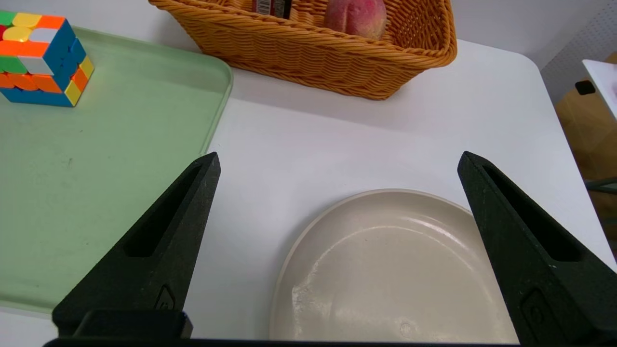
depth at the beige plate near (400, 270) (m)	0.255
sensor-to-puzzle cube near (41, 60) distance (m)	0.254
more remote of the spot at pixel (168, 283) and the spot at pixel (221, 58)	spot at pixel (221, 58)
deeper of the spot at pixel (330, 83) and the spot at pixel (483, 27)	spot at pixel (483, 27)
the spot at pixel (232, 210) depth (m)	0.269
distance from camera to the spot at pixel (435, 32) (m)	0.327
